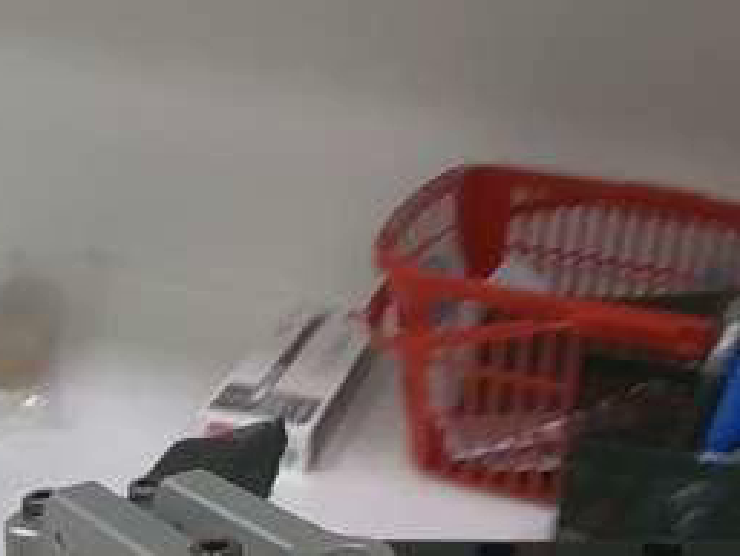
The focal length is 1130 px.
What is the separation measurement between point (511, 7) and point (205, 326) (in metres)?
0.264

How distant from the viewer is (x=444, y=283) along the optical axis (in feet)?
1.621

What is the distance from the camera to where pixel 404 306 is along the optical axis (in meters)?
0.521

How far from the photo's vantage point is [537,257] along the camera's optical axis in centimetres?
65.4

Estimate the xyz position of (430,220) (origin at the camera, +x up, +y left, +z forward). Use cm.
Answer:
(3.1, -3.3, 60.7)

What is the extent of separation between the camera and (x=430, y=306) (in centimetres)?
51.0

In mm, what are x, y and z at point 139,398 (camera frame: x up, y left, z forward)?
(-63, 120, 621)

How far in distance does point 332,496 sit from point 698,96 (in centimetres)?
29.0

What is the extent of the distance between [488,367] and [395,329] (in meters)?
0.050

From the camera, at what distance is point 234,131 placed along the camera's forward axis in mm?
714

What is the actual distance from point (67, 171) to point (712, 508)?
51.7 centimetres

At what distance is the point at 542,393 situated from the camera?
0.510 m

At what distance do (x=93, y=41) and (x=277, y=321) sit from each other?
8.34 inches

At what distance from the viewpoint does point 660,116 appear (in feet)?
2.030

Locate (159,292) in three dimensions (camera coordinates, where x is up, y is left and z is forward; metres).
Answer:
(-0.008, 0.131, 0.740)

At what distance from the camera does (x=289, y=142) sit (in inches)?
27.70

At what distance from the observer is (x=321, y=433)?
1.876 ft

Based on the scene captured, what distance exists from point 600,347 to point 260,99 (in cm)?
32.3
